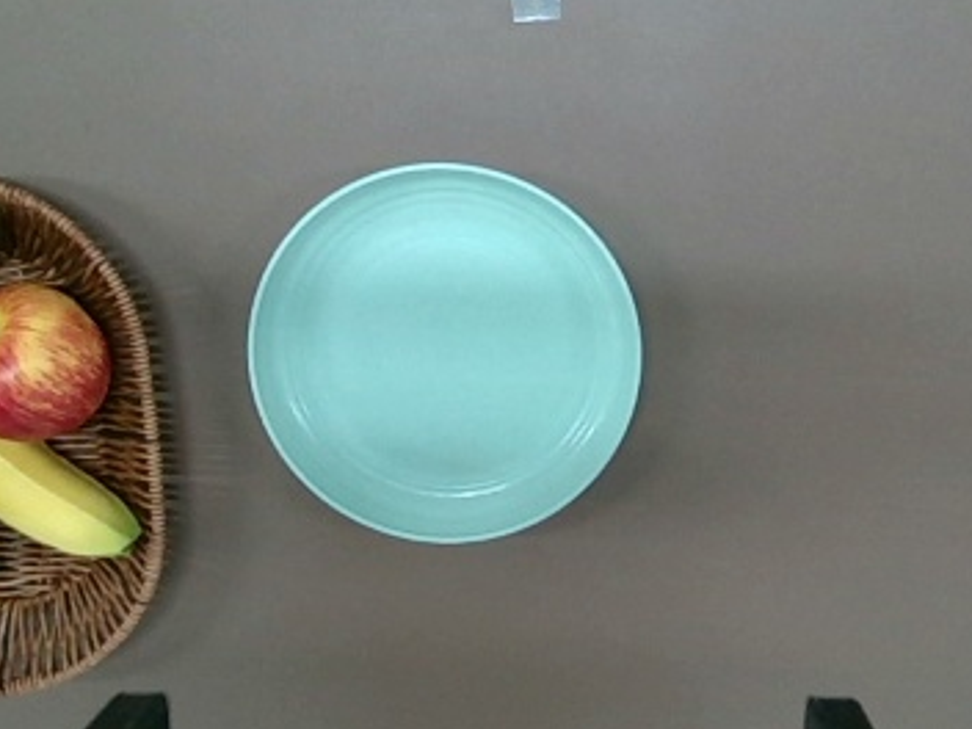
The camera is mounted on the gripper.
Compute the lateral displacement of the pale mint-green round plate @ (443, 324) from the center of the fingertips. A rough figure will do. left: 2 inches
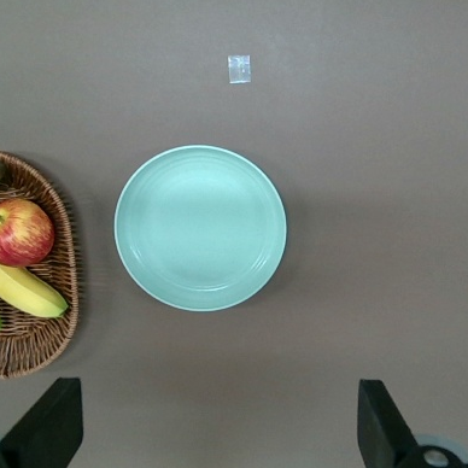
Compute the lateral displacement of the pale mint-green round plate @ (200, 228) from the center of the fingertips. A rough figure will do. left: 2 inches
